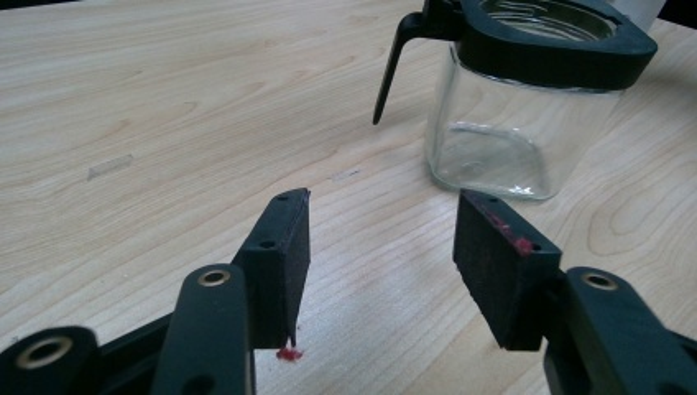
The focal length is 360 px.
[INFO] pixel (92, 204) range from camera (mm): 171
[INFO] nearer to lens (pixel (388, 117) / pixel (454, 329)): pixel (454, 329)
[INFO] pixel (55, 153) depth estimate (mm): 194
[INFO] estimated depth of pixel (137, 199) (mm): 175
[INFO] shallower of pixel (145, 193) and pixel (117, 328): pixel (117, 328)
